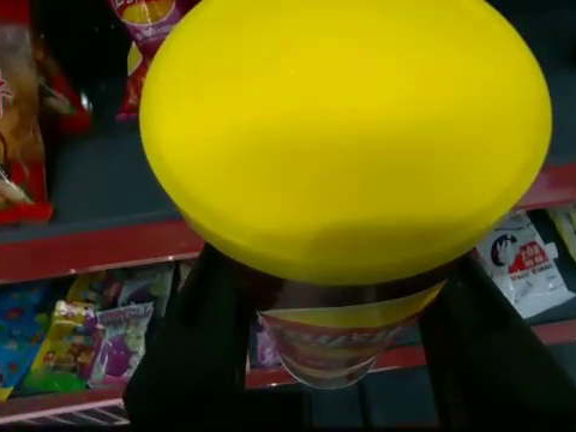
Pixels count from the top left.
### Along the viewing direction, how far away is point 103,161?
Approx. 44.0 cm

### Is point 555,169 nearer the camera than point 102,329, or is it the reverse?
Point 555,169

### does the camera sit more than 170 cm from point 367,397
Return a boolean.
False

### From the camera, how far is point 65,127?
Approx. 49.1 cm

